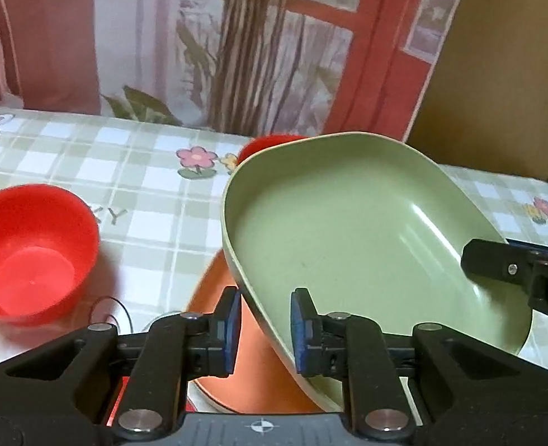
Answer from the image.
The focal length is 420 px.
Kindly provide the distance between the surface at (515, 149) and the surface at (136, 114). Use cm. Number only.
49.0
Kindly provide the distance between the surface at (285, 315) and the surface at (116, 291). Use cm. Number only.
15.6
Kindly provide the distance between the surface at (96, 99) and the surface at (110, 177). Use cm. Number only.
13.5
What's the distance to the surface at (96, 99) from the camera position in cm? Number only.
42.7
in the picture how much farther away the surface at (515, 149) is than the surface at (116, 291)
Use cm. Number only.
22.3
Range to the surface at (285, 315) in cm? Number only.
16.8
